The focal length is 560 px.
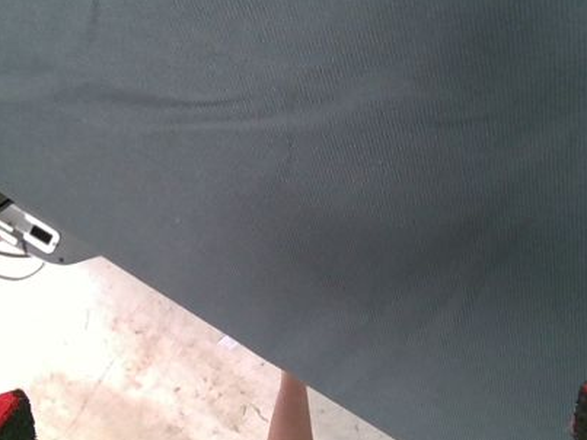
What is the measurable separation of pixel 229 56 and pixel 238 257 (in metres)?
0.076

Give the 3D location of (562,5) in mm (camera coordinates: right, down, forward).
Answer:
(72, -57, 160)

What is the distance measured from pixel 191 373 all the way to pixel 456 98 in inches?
61.30

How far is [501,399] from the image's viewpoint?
0.789ft

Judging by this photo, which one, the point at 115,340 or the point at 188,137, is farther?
the point at 115,340

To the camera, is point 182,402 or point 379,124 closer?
point 379,124

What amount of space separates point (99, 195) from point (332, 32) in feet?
0.341

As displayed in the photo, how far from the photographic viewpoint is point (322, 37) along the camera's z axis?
0.561 ft

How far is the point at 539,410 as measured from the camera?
0.241m

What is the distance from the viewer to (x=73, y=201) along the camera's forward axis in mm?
213

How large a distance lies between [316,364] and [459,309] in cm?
6.6

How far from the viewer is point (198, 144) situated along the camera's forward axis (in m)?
0.194

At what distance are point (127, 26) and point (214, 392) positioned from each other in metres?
1.592

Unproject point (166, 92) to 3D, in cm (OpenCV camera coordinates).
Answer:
(-4.2, -4.1, 18.6)

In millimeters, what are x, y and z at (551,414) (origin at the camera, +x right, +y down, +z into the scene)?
(111, 84, 241)

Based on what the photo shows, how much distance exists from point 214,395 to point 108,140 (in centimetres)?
157.2

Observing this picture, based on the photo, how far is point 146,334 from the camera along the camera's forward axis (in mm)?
1540

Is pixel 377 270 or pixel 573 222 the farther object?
pixel 377 270

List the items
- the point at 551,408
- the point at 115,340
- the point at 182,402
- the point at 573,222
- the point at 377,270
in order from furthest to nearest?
the point at 182,402 > the point at 115,340 > the point at 551,408 > the point at 377,270 > the point at 573,222

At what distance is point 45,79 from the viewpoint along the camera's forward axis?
0.188m

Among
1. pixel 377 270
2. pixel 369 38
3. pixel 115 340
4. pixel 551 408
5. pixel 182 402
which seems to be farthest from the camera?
pixel 182 402

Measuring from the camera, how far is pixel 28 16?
0.177 metres

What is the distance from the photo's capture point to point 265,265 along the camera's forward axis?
21.8cm
